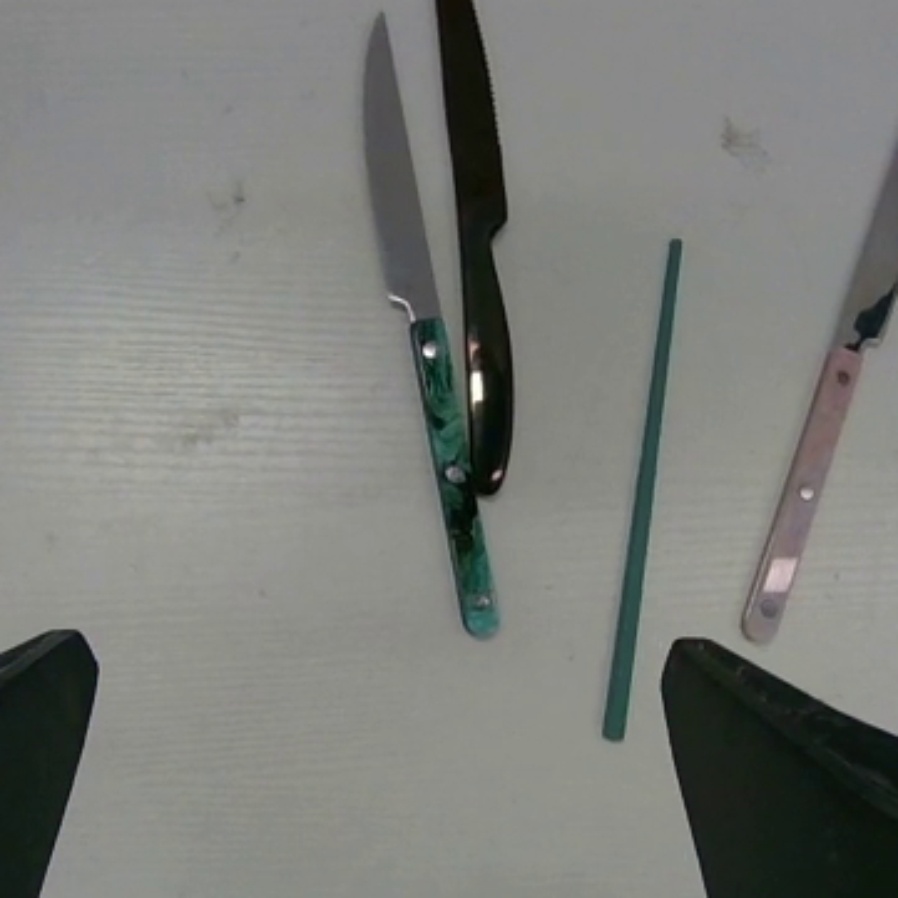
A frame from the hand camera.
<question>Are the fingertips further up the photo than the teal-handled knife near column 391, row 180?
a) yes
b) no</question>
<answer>b) no</answer>
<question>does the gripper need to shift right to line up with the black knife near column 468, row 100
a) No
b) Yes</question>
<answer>b) Yes</answer>
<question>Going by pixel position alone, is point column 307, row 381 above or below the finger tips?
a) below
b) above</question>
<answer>b) above</answer>
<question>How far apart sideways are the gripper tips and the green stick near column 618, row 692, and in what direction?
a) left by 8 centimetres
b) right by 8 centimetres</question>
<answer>b) right by 8 centimetres</answer>
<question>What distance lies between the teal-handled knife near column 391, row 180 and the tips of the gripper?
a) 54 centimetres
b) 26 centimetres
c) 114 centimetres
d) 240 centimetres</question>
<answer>b) 26 centimetres</answer>
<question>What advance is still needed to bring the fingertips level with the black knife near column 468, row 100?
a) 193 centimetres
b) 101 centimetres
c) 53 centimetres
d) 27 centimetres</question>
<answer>d) 27 centimetres</answer>
